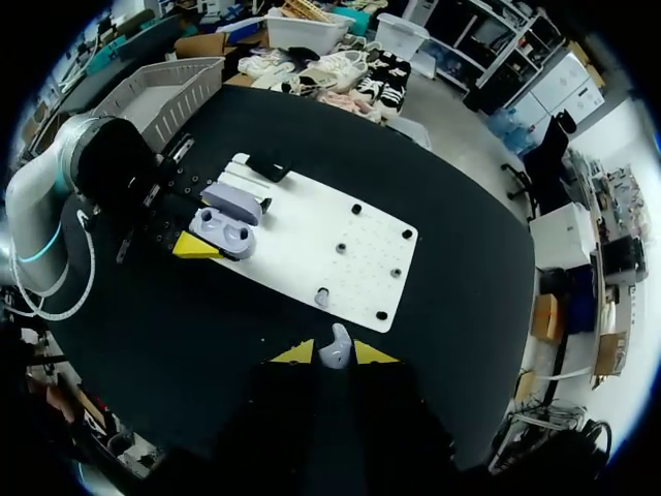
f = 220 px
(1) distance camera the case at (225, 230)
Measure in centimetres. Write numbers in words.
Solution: fourteen centimetres
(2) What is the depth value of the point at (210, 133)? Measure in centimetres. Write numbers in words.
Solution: twenty-nine centimetres
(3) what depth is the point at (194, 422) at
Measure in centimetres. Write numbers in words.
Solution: nineteen centimetres
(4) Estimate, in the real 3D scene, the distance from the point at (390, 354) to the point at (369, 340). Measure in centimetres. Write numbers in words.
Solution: four centimetres
